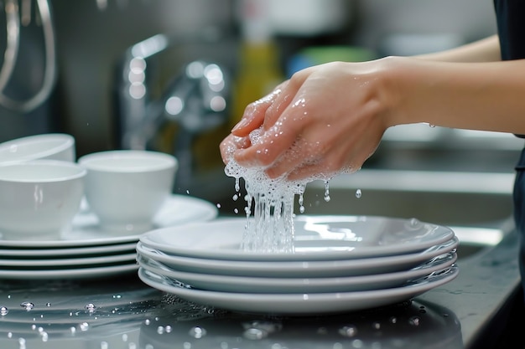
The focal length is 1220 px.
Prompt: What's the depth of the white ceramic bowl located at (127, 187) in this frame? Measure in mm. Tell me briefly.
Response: Its depth is about 1070 millimeters.

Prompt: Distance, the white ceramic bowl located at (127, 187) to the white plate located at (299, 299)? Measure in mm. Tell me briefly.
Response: Estimated: 299 millimeters.

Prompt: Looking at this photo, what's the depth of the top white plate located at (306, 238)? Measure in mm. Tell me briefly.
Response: I'd estimate 1015 millimeters.

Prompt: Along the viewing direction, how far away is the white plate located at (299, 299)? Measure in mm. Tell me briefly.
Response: I'd estimate 818 millimeters.

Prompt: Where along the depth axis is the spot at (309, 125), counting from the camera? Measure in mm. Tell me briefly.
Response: 843 millimeters or so.

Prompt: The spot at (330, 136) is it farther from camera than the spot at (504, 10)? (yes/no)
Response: no

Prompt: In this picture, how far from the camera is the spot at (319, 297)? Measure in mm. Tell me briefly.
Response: It's roughly 821 millimeters from the lens.

